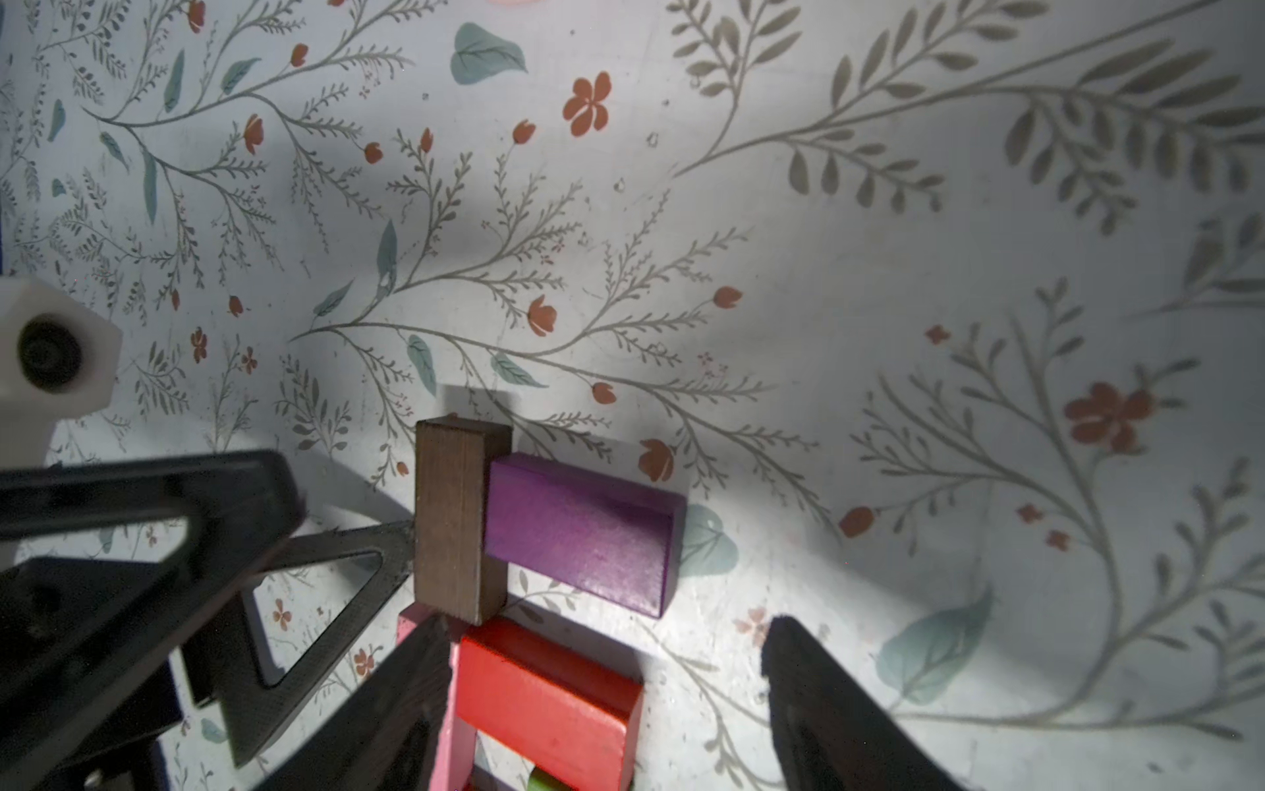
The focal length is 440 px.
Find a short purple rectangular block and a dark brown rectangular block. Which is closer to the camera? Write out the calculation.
Short purple rectangular block: pixel (582, 534), depth ≈ 12.5 cm
Dark brown rectangular block: pixel (455, 521), depth ≈ 14.5 cm
Depths: 12.5 < 14.5
Closer: short purple rectangular block
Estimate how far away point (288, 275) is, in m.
0.196
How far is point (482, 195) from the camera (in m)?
0.150
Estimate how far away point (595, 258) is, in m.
0.135
